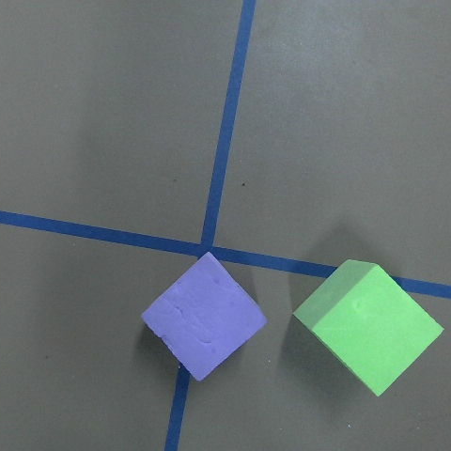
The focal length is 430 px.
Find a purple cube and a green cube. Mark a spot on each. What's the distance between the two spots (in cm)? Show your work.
Purple cube: at (206, 315), depth ≈ 28.3 cm
Green cube: at (360, 314), depth ≈ 27.7 cm
Offset in the image plane ≈ 9.8 cm
Depth offset = 28.3 - 27.7 = 0.6 cm
Distance = sqrt(offset in the image plane^2 + depth offset^2) = sqrt(9.8^2 + 0.6^2) = 9.8 cm
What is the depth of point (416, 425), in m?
0.331
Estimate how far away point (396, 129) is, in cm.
33.8
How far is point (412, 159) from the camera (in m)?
0.337
